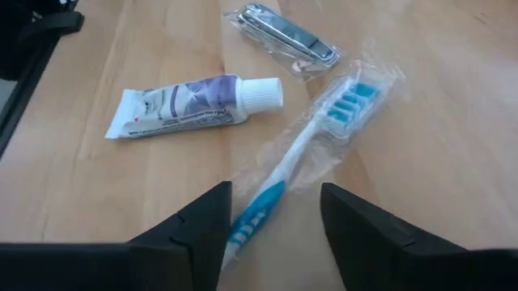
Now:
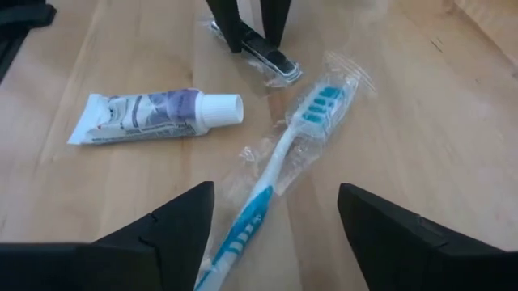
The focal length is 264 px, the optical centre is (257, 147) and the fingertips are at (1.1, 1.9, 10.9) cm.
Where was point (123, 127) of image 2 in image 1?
[161, 117]
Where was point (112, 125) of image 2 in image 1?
[150, 116]
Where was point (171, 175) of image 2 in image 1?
[211, 165]
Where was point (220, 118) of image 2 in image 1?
[261, 102]
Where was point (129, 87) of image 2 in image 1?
[161, 81]
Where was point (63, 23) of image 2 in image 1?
[91, 27]
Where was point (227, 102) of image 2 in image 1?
[268, 85]
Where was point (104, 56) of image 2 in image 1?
[133, 54]
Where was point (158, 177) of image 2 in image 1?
[198, 167]
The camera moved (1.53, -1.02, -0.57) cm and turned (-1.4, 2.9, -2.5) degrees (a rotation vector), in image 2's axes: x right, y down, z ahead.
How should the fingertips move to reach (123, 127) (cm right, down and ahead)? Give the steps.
Match in image 1: (161, 117)
Lens distortion: small
Corrected for the turn = (161, 117) rotated by (1.4, -2.9, 2.5) degrees = (147, 105)
Shift in x = 147 − 123 = 24 px
Pixels from centre = 147 − 257 = -110 px
Depth = (focal length × move right − pixels from centre × move ahead) ÷ shift = (264 × 1.53 − (-110) × (-0.57)) ÷ 24 = (403.92 − 62.7) ÷ 24 = 341.22 ÷ 24 = 14.2 cm
Right of the camera = (x − centre x) × depth ÷ focal length = (123 − 257) × 14.2 ÷ 264 = -7.2 cm
Down from the camera = (y − centre y) × depth ÷ focal length = (127 − 147) × 14.2 ÷ 264 = -1.1 cm
Offset = (right, down, depth) − fingertips = (-7.2, -1.1, 14.2) − (1.1, 1.9, 10.9) = (-8.3, -3.0, 3.3) cm
Between the fingers? no
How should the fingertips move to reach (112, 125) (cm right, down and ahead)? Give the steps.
Match in image 1: (150, 116)
Lens distortion: small
Corrected for the turn = (150, 116) rotated by (1.4, -2.9, 2.5) degrees = (135, 104)
Shift in x = 135 − 112 = 23 px
Pixels from centre = 135 − 257 = -122 px
Depth = (focal length × move right − pixels from centre × move ahead) ÷ shift = (264 × 1.53 − (-122) × (-0.57)) ÷ 23 = (403.92 − 69.54) ÷ 23 = 334.38 ÷ 23 = 14.5 cm
Right of the camera = (x − centre x) × depth ÷ focal length = (112 − 257) × 14.5 ÷ 264 = -8.0 cm
Down from the camera = (y − centre y) × depth ÷ focal length = (125 − 147) × 14.5 ÷ 264 = -1.2 cm
Offset = (right, down, depth) − fingertips = (-8.0, -1.2, 14.5) − (1.1, 1.9, 10.9) = (-9.1, -3.1, 3.6) cm
Between the fingers? no
